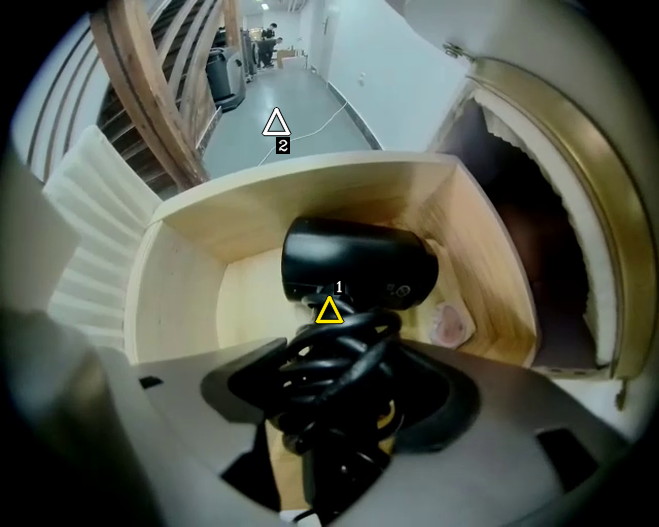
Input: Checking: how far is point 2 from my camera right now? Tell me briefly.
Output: It's 1.022 metres away.
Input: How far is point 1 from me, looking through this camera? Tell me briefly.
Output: Around 0.103 metres.
